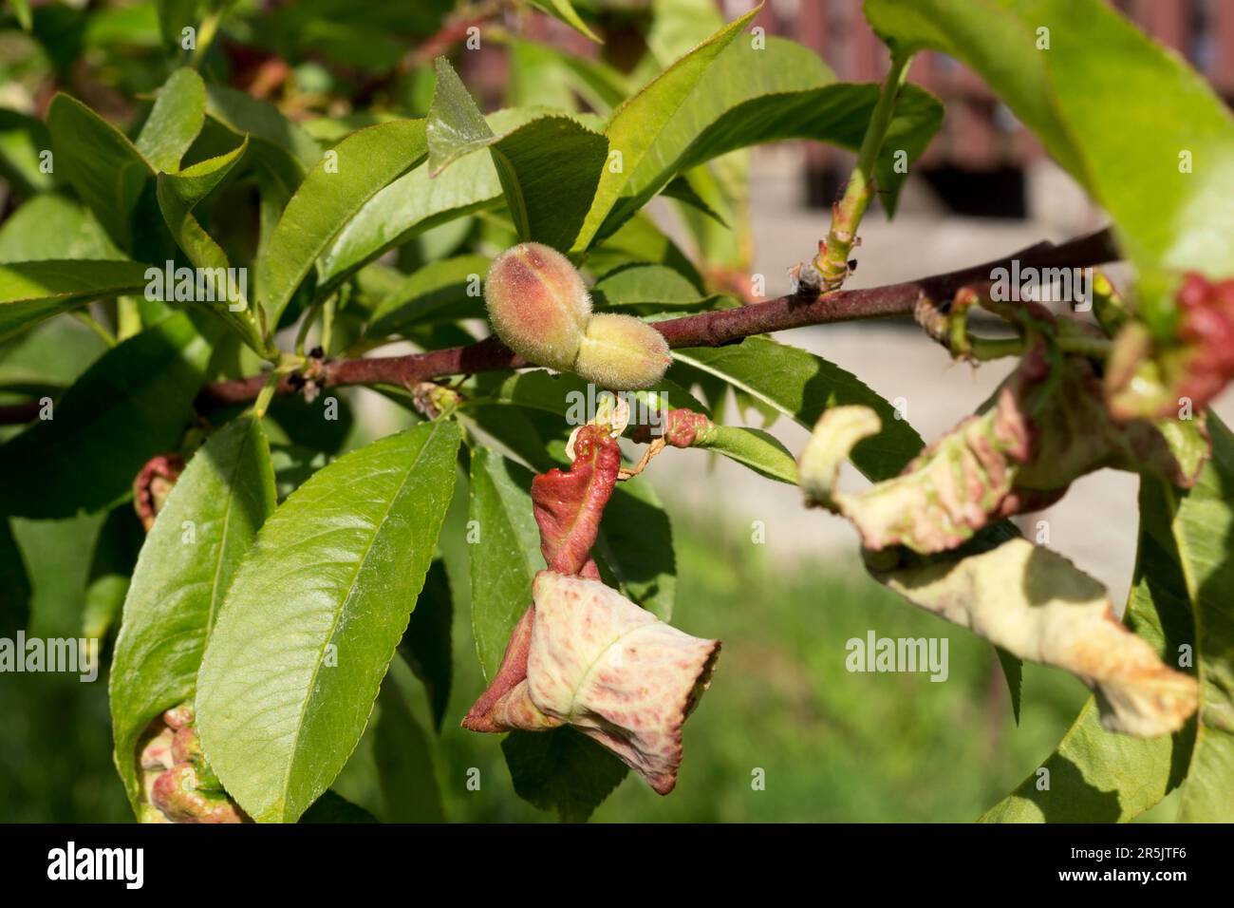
Prompt: What's the biggest dimension of the leaf midrib at (334, 623)? Use cm. A rough figure will do.
Response: 7 cm.

Prompt: Quick check: how far is the twig at (685, 329) from the young peach fruit at (538, 304)? Use cm. A rough figure will do.
Response: 3 cm.

Prompt: Check whether the green leaf at (331, 614) measures more than 5 cm from side to side.
Response: No.

Prompt: The leaf midrib at (334, 623) — depth? Use cm. A rough figure will do.
Response: 32 cm.

